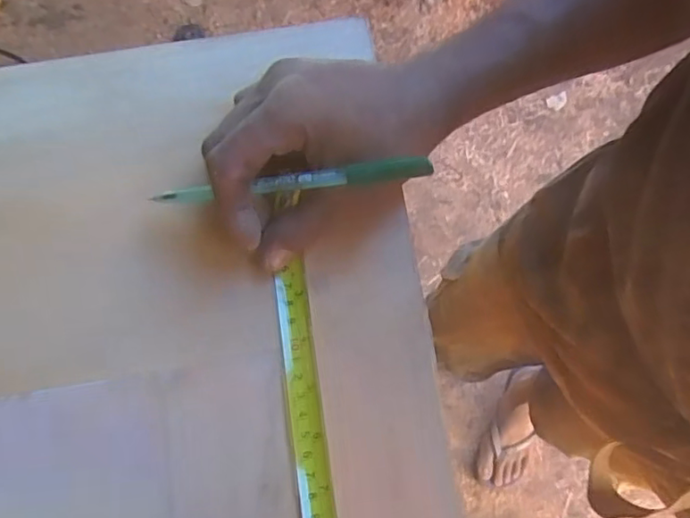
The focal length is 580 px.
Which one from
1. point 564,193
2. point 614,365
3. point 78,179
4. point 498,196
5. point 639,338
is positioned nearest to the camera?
point 78,179

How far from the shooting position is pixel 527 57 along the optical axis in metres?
0.306

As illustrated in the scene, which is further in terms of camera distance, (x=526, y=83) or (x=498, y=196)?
(x=498, y=196)

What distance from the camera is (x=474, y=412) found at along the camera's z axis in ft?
4.215

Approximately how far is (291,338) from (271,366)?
0.018 m

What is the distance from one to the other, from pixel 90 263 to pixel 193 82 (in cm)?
12.4

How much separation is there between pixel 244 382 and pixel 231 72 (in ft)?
0.607

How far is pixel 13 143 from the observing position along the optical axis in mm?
351

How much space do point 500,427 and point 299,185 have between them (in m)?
1.059

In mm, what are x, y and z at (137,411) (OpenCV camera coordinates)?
(-107, 79, 306)

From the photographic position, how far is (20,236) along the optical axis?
33.6 centimetres

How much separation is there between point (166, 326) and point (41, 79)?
0.567ft

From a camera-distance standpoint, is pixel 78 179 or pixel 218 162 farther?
pixel 78 179

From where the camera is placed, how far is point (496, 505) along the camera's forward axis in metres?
1.201

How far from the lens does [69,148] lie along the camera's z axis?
348mm

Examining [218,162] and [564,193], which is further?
[564,193]

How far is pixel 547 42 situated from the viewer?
0.305 meters

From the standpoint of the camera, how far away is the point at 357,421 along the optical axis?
1.006 feet

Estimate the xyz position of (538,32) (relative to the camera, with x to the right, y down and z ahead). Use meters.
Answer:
(0.102, -0.119, 0.301)

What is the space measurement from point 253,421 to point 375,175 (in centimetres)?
14.0

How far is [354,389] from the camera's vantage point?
30.9 centimetres

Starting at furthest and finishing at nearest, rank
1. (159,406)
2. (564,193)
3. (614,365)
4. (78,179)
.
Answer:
(564,193), (614,365), (78,179), (159,406)

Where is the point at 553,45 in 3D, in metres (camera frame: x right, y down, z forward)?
(0.112, -0.114, 0.308)
